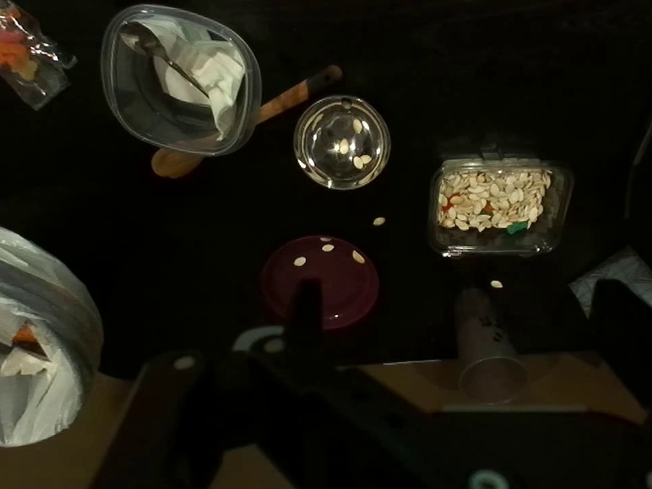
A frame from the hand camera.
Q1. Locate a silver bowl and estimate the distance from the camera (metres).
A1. column 324, row 140, 0.643 m

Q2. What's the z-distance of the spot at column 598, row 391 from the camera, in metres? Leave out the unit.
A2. 0.850

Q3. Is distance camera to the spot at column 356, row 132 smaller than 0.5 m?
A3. Nope

